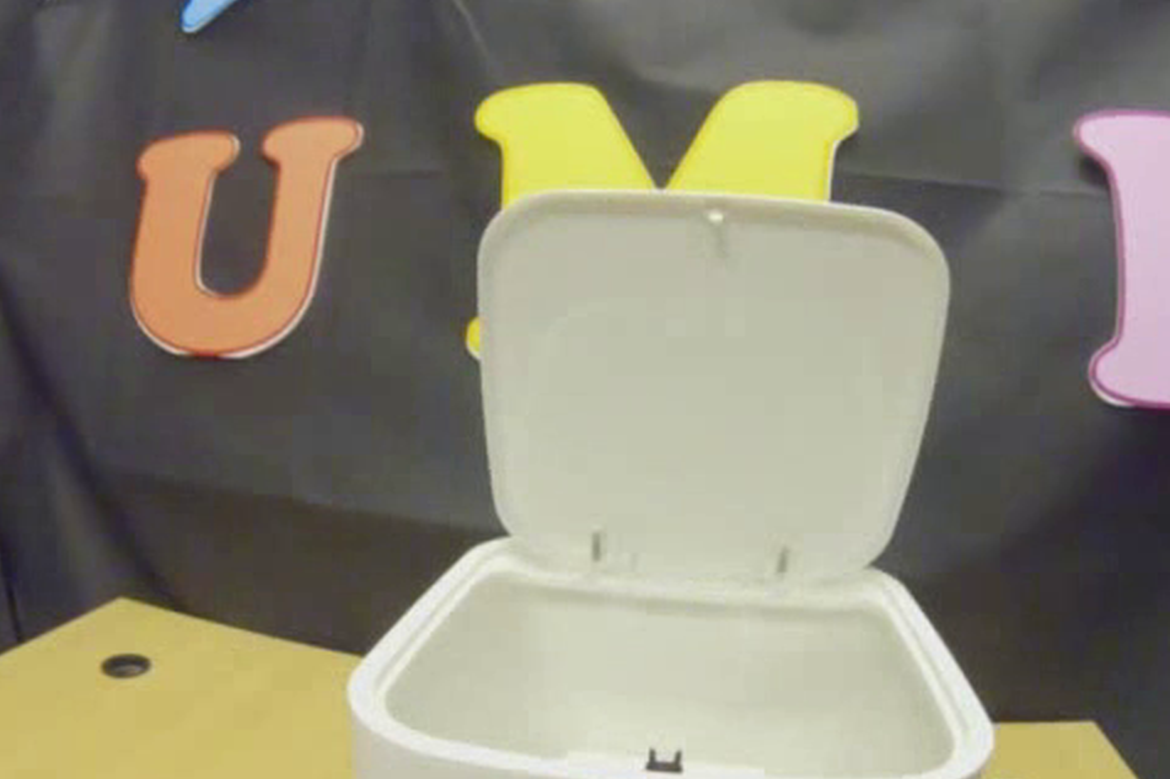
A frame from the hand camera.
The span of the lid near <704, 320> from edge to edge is 205 mm.
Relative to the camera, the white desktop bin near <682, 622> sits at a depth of 367 mm.
